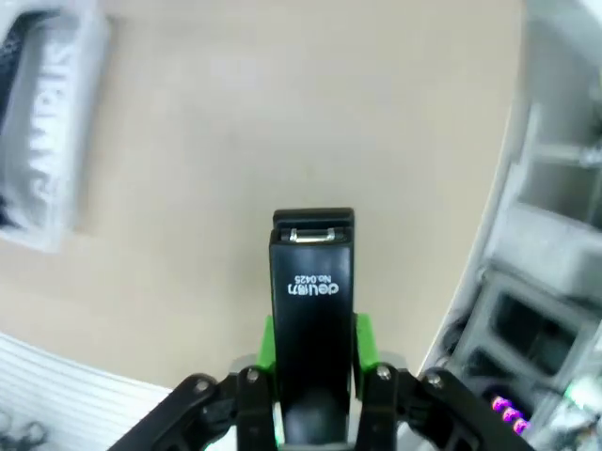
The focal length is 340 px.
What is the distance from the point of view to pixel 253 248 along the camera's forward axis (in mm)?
336

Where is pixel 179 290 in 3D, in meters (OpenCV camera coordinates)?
(-0.126, 0.061, 0.334)

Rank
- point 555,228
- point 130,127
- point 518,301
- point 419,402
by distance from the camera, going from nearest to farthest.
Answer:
1. point 419,402
2. point 130,127
3. point 555,228
4. point 518,301

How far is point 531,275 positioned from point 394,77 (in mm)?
1264

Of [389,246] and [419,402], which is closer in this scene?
[419,402]

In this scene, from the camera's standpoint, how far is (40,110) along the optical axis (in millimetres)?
216

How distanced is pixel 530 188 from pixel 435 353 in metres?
0.907

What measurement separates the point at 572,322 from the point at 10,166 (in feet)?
4.738

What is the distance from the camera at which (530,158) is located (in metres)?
1.259

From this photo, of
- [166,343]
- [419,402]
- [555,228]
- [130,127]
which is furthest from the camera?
[555,228]

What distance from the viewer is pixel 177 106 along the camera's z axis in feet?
0.947

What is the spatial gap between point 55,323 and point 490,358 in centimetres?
148.3

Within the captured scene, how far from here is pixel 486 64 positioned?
32.5 centimetres

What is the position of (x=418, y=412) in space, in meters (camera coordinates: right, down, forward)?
(0.043, 0.066, 0.106)

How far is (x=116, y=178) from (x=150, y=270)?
0.099 m

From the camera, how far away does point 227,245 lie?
33.1 cm

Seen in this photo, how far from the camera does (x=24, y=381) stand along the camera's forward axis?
0.448 meters

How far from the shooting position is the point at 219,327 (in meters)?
0.352

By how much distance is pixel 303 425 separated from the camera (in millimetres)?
129

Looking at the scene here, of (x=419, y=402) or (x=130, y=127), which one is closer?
(x=419, y=402)

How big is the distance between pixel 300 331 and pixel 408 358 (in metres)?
0.348

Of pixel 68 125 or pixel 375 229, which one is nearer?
pixel 68 125

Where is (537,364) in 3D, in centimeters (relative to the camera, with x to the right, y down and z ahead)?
(91.4, 51.1, 101.1)
